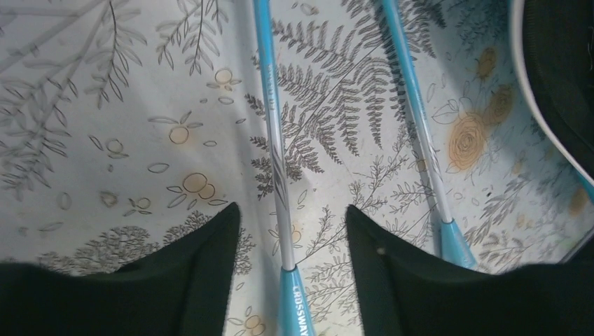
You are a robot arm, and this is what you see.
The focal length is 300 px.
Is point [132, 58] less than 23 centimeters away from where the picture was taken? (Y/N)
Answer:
Y
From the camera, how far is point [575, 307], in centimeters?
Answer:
3.5
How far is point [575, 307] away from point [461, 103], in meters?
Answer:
0.205
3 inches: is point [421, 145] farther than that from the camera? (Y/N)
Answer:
Y
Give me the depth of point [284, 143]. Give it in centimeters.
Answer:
16.0
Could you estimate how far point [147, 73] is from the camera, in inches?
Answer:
4.9
